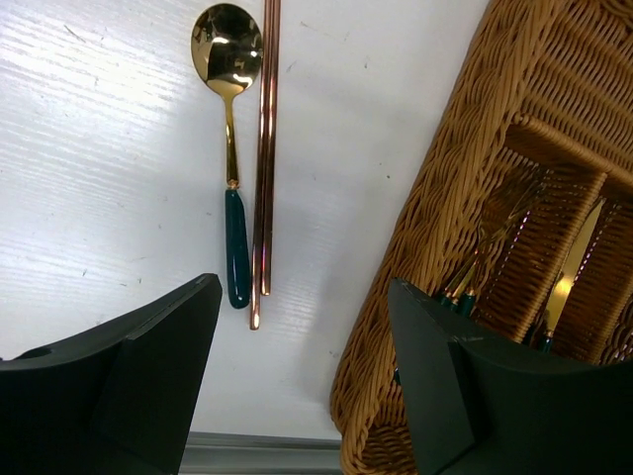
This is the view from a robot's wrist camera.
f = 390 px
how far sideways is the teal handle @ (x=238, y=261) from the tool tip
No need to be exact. Left by 2 in
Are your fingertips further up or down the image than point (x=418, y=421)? Up
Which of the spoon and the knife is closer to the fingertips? The spoon
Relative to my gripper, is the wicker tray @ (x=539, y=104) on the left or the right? Right
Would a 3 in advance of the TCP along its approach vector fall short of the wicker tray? Yes
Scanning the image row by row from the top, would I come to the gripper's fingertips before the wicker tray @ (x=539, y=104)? No
